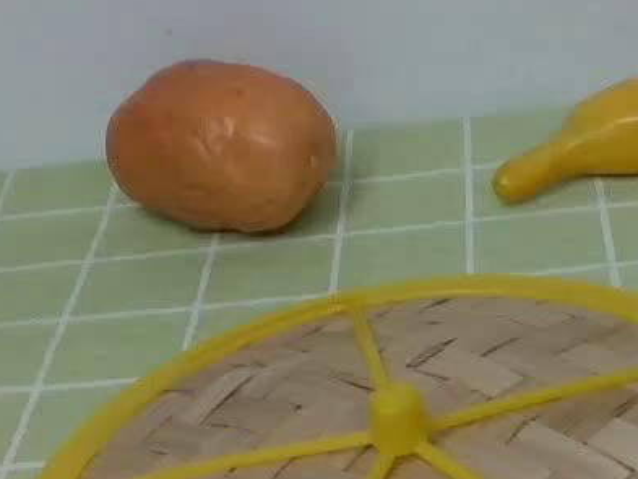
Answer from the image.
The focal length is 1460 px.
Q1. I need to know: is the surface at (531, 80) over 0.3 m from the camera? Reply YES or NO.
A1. YES

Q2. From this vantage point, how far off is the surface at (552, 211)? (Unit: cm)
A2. I'd estimate 49.1 cm.

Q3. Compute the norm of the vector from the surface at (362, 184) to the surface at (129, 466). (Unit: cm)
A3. 16.8 cm or so.

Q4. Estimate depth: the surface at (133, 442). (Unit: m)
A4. I'd estimate 0.404 m.

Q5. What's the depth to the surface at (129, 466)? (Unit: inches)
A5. Looks like 15.5 in.

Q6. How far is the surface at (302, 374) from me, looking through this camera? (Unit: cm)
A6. About 41.7 cm from the camera.

